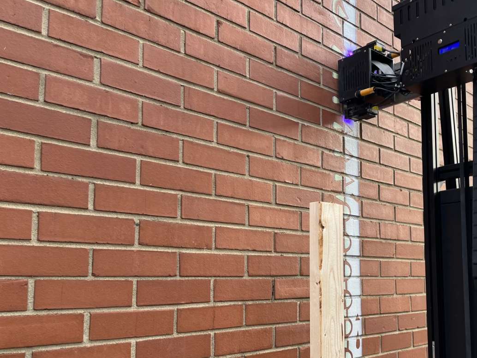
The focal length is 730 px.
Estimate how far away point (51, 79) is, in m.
1.444
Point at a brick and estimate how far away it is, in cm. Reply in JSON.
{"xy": [81, 294], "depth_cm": 144.2}
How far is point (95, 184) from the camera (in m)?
1.485
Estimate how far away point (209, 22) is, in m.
1.741
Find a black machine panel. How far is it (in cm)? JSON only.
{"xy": [460, 51], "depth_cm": 170.4}
